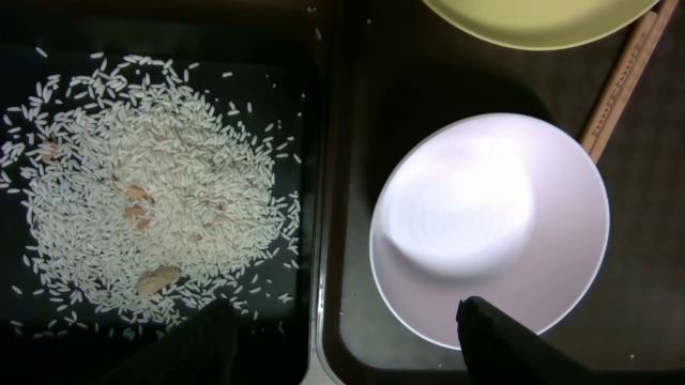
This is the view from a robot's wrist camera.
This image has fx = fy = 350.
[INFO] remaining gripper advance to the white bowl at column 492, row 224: 11.3 centimetres.
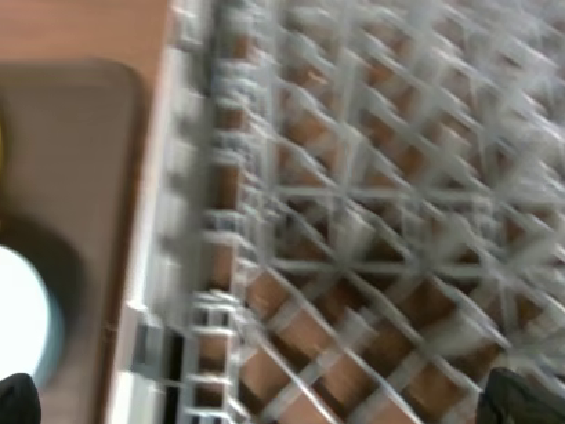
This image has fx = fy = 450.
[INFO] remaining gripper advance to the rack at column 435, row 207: 22.8 centimetres.
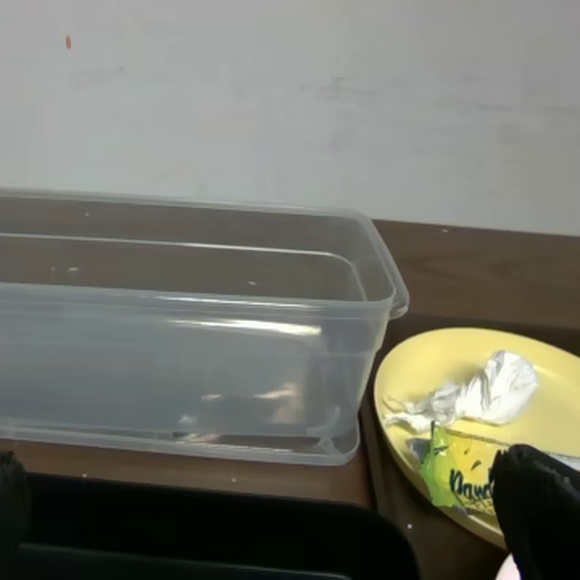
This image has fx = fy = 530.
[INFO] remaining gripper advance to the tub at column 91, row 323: 15.9 centimetres.
